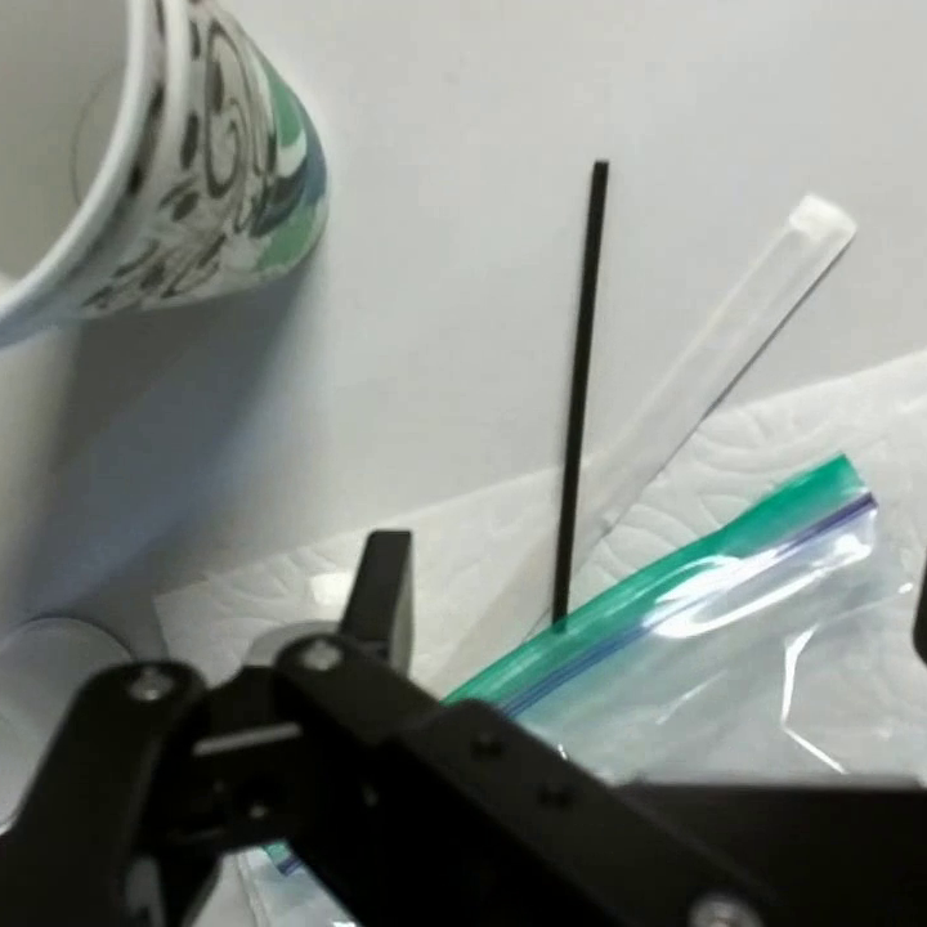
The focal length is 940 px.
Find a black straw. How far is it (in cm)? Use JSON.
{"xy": [581, 386], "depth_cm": 24.0}
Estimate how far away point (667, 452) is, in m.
0.240
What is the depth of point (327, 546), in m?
0.257
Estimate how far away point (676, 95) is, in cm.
23.0
